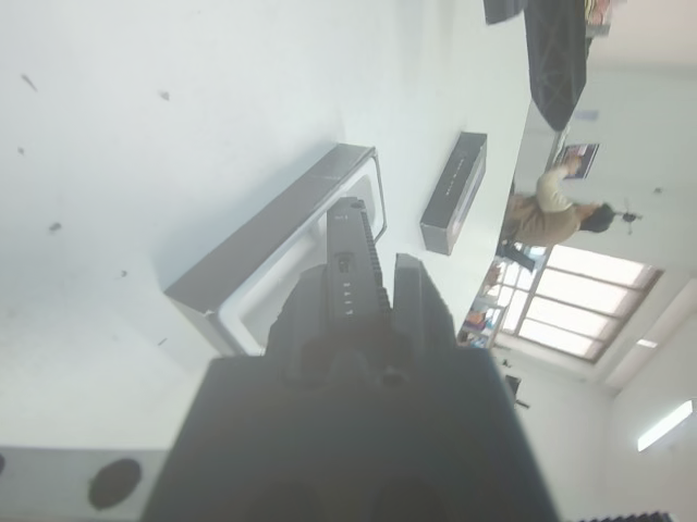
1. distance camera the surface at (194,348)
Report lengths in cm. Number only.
12.3
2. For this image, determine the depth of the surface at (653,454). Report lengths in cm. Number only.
343.6
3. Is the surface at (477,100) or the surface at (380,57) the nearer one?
surface at (380,57)
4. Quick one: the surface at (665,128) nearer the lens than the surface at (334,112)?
no
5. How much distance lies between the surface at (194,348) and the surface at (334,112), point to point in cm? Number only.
11.8
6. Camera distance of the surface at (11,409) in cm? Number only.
7.8
